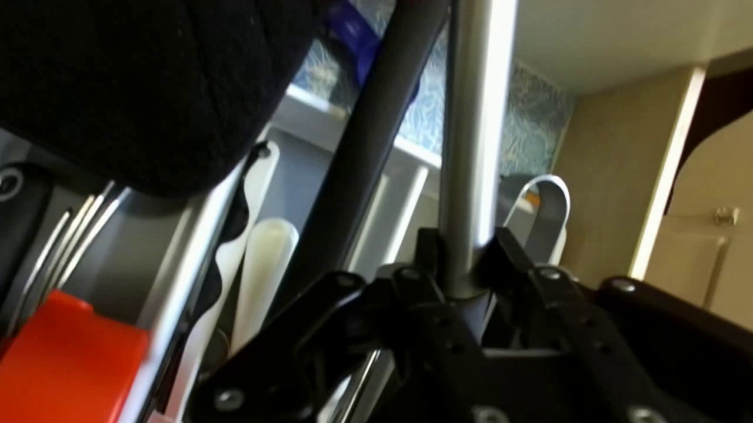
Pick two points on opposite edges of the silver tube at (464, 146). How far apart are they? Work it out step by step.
Actual size ≈ 1.9 cm
Opposite edges: (443, 145), (500, 150)
Size in pixels = sqrt((500 - 443)^2 + (150 - 145)^2) = 57 px
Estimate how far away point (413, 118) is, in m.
0.293
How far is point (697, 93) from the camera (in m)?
0.277
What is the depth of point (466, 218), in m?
0.149
